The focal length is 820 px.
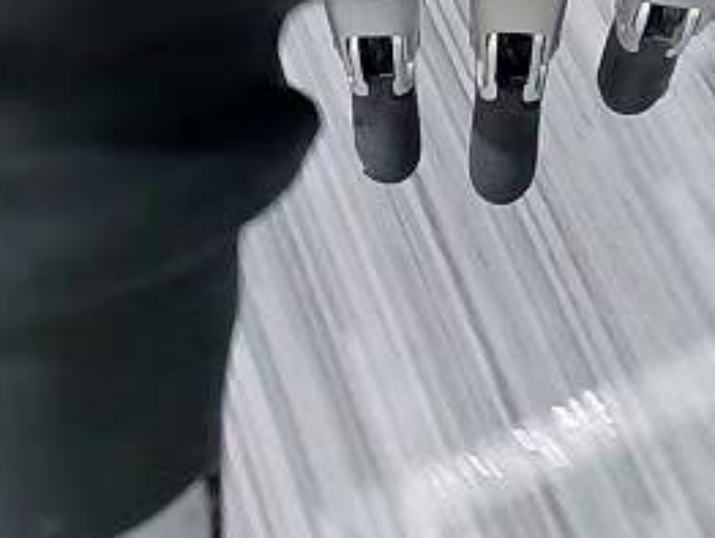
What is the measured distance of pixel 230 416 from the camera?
0.750 metres

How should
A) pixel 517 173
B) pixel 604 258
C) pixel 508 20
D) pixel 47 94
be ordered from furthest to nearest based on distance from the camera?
pixel 604 258 > pixel 517 173 > pixel 508 20 > pixel 47 94

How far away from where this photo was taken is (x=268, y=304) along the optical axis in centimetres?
72.3

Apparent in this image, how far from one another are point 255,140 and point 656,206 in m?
0.509

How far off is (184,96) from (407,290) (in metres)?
0.588

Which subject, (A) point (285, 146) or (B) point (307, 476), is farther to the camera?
(B) point (307, 476)

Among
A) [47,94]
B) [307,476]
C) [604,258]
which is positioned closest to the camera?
[47,94]

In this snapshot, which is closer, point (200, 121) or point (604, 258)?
point (200, 121)

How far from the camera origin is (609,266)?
541 mm

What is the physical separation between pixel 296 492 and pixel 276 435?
5.0cm

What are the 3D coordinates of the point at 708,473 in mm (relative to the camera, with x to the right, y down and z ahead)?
(220, 129, 507)

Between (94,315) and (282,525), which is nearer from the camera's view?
(94,315)

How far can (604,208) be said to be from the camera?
0.543 m

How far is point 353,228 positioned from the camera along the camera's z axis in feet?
2.191

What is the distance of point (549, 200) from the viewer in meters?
0.566

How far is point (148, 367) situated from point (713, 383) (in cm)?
50.8

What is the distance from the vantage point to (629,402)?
1.755ft

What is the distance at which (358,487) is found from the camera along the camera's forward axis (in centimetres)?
66.7

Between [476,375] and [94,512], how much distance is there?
558 millimetres

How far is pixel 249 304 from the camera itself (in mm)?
737

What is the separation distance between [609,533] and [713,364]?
0.443 feet

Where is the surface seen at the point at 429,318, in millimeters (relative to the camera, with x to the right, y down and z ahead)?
(55, 37, 625)

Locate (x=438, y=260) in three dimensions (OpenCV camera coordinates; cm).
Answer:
(6.1, -0.6, 62.1)
